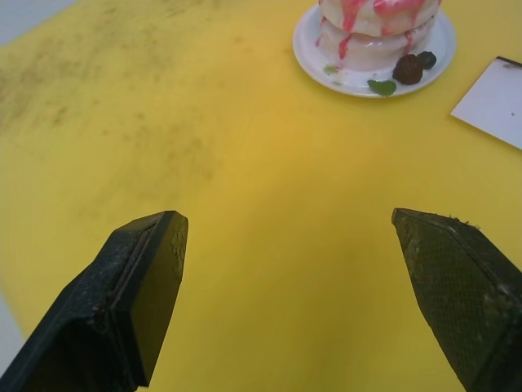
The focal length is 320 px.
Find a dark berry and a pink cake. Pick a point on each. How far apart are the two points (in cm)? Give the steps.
Dark berry: at (409, 69), depth ≈ 21.3 cm
Pink cake: at (367, 34), depth ≈ 20.3 cm
Gap across the image ≈ 3.6 cm
Depth gap = 21.3 - 20.3 = 1.0 cm
Distance = √(gap across the image² + depth gap²) = √(3.6² + 1.0²) = 3.7 cm
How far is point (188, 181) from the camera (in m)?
0.220
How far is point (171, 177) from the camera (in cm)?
22.3
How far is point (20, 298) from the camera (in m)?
0.202
